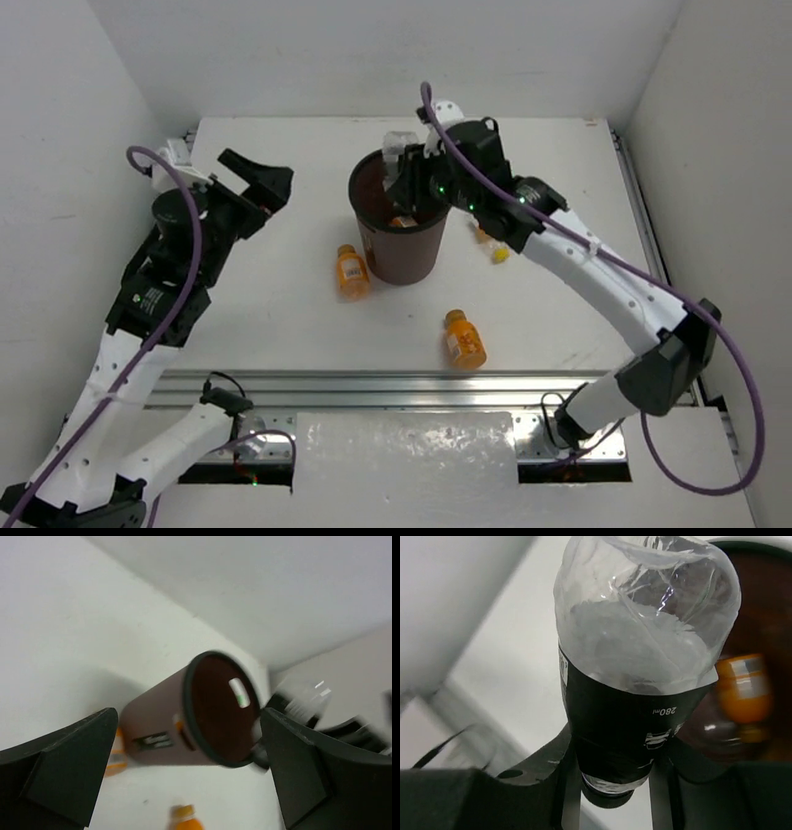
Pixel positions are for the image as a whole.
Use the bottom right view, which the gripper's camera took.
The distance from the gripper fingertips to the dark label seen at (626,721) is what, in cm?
6.2
